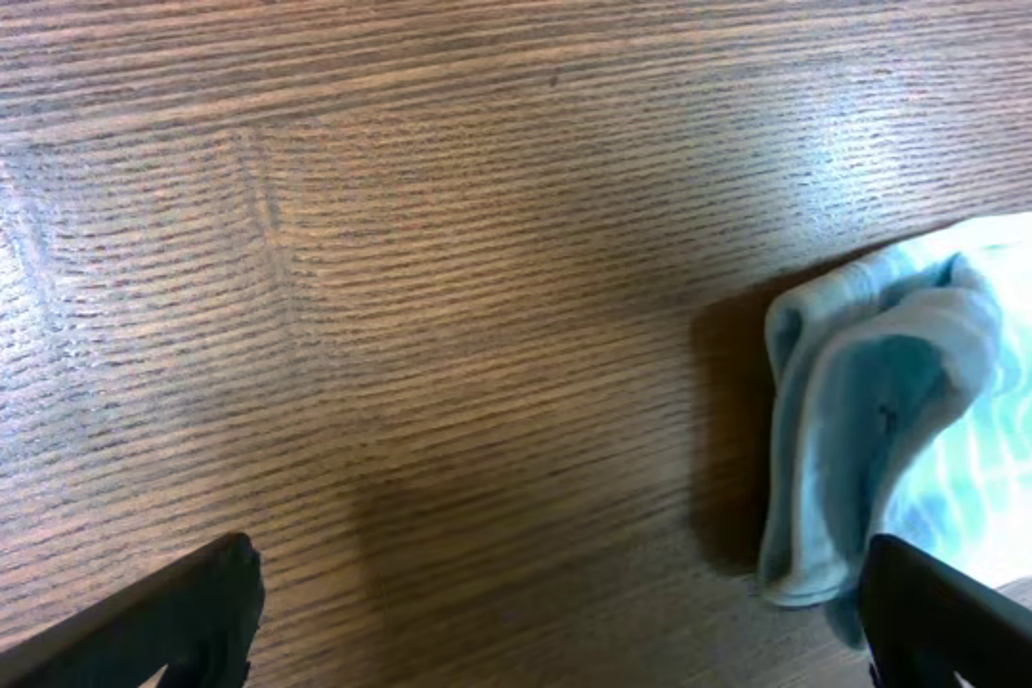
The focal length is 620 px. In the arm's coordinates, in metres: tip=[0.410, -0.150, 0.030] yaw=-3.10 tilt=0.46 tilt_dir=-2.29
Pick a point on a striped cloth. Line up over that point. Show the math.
Striped cloth: at (973, 352)
Spot straight below the gripper: (496, 475)
Error right in the image ≈ 0.087 m
Error up in the image ≈ 0.029 m
Image right, in the arm's axes = (cos(yaw), sin(yaw)) = (cos(-3.10), sin(-3.10)) = (-0.999, -0.042)
Image up, in the arm's axes = (-sin(yaw), cos(yaw)) = (0.042, -0.999)
Move = error right × image right + error up × image up = 0.087 × (-0.999, -0.042) + 0.029 × (0.042, -0.999) = (-0.086, -0.033) m
Goal = tip + move = (0.410, -0.150) + (-0.086, -0.033) = (0.324, -0.183) m
Length of the move = √((-0.086)² + (-0.033)²) = 0.092 m
Lined up already (within 0.02 m)? 0.092 ≥ 0.02, so no
